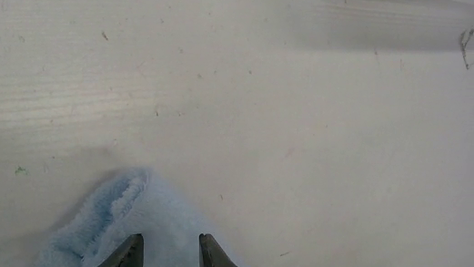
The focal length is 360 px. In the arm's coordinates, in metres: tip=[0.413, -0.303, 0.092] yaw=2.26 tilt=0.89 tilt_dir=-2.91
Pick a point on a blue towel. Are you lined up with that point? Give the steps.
Blue towel: at (136, 202)
Going straight down, the gripper lands at: (124, 217)
Offset right in the picture ≈ 0.007 m
Offset up in the picture ≈ 0.007 m
Picture right, in the arm's axes = (cos(yaw), sin(yaw)) = (cos(2.26), sin(2.26)) = (-0.636, 0.772)
Picture up, in the arm's axes = (-sin(yaw), cos(yaw)) = (-0.772, -0.636)
Move = offset right · picture right + offset up · picture up = 0.007 · (-0.636, 0.772) + 0.007 · (-0.772, -0.636) = (-0.010, 0.001) m
New position = tip + move = (0.413, -0.303) + (-0.010, 0.001) = (0.403, -0.302) m
Length of the move = √((-0.010)² + 0.001²) = 0.010 m
Lined up (within 0.02 m)? 0.010 < 0.02, so yes
